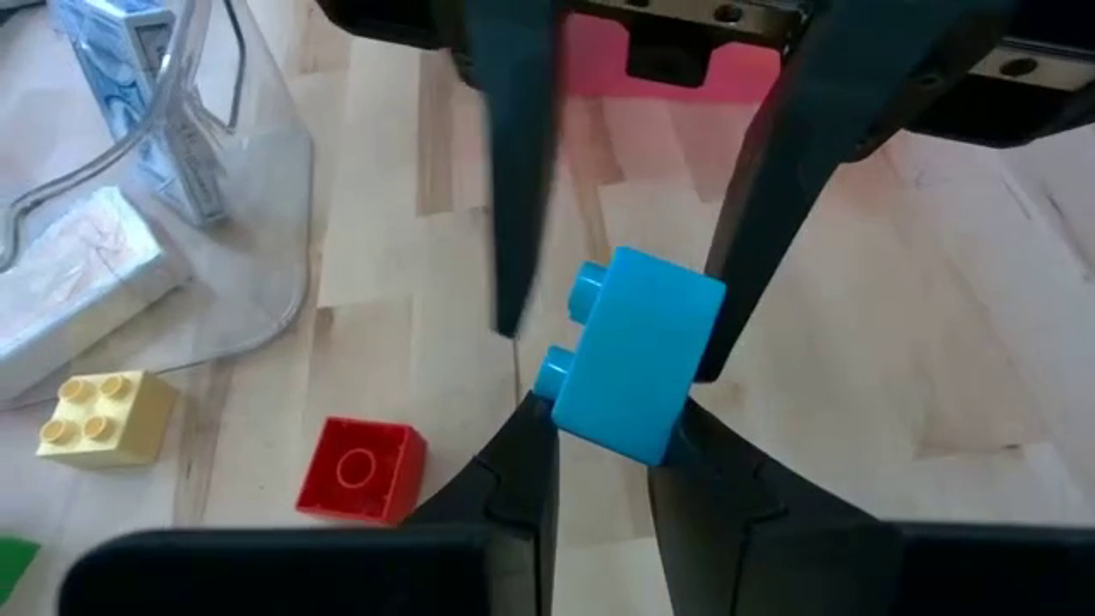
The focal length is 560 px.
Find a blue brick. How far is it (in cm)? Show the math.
Pixel: (637, 349)
Endpoints: (590, 441), (661, 258)
Size in pixels = √((661 − 590)² + (441 − 258)²) = 196 px
Actual size ≈ 3.0 cm
Distance from the camera = focal length × actual size ÷ size in pixels = 560 × 3.0 ÷ 196 = 8.6 cm
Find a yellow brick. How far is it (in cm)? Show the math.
Pixel: (86, 420)
Endpoints: (97, 466), (118, 371)
Size in pixels = √((118 − 97)² + (466 − 371)²) = 97 px
Actual size ≈ 3.6 cm
Distance from the camera = focal length × actual size ÷ size in pixels = 560 × 3.6 ÷ 97 = 20.8 cm
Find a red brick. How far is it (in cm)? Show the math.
Pixel: (361, 471)
Endpoints: (310, 462), (422, 477)
Size in pixels = √((422 − 310)² + (477 − 462)²) = 113 px
Actual size ≈ 3.7 cm
Distance from the camera = focal length × actual size ÷ size in pixels = 560 × 3.7 ÷ 113 = 18.3 cm
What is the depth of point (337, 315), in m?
0.24
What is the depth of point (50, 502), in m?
0.21
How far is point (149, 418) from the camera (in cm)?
21.2
